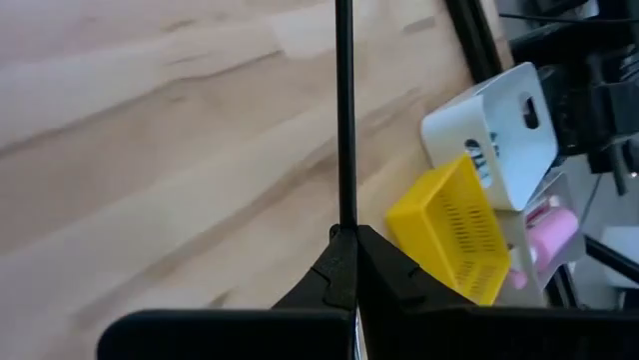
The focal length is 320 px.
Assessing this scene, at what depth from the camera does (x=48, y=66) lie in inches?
6.99

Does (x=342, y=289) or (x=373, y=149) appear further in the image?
(x=373, y=149)

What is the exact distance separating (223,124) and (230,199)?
55mm

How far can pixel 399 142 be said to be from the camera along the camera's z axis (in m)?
0.359

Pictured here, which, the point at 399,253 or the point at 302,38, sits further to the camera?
the point at 302,38

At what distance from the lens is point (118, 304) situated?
18.6 centimetres

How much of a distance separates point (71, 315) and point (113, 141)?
0.099 m

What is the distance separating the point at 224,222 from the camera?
22.9cm

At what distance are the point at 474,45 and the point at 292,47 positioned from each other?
0.321 m

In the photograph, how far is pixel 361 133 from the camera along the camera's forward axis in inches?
12.75

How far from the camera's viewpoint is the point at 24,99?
0.558 feet

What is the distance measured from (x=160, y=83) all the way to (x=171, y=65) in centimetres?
1.6

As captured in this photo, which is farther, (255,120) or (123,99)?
(255,120)

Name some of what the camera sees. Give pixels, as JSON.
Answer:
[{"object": "thin dark brush", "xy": [343, 110]}]

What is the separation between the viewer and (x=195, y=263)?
0.215 m

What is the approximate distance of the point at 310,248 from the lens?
27.2 cm

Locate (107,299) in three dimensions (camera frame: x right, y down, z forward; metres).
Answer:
(-0.123, 0.066, 0.183)

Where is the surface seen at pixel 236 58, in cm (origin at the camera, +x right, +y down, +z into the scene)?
(-6.6, -9.6, 24.8)
